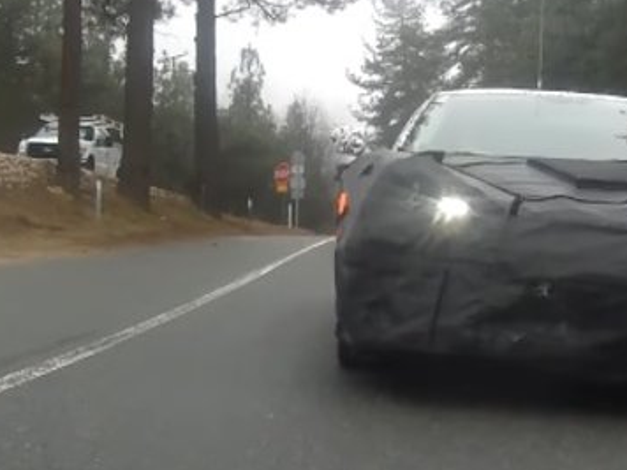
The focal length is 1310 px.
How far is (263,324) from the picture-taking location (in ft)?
26.8

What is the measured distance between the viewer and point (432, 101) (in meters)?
7.18

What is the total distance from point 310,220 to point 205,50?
44.1m

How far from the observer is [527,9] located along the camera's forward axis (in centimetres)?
4890

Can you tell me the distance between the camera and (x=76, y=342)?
740cm

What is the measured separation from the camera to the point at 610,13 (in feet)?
137

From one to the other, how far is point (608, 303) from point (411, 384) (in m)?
1.23

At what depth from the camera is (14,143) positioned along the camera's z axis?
4879cm

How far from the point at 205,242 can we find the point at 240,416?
750 inches

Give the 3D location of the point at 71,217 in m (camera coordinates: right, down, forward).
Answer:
(-4.67, -0.35, 26.19)

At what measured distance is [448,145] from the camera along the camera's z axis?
6306 mm

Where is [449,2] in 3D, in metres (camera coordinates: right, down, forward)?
(6.80, -11.59, 64.78)

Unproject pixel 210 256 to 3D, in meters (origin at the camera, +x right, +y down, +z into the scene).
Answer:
(-1.32, 0.27, 17.30)

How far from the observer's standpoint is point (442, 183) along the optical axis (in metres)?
5.36

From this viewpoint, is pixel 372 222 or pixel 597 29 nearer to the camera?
pixel 372 222

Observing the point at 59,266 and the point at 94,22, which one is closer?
the point at 59,266

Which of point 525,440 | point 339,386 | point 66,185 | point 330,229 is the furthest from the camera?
point 330,229

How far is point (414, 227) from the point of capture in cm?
517

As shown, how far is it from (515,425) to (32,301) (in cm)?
578

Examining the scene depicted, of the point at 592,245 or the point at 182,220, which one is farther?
the point at 182,220

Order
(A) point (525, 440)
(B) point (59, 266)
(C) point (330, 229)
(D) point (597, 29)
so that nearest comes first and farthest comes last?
(A) point (525, 440) < (B) point (59, 266) < (D) point (597, 29) < (C) point (330, 229)

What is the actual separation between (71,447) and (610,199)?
7.45 feet

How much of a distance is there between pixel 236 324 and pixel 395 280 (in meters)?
3.16
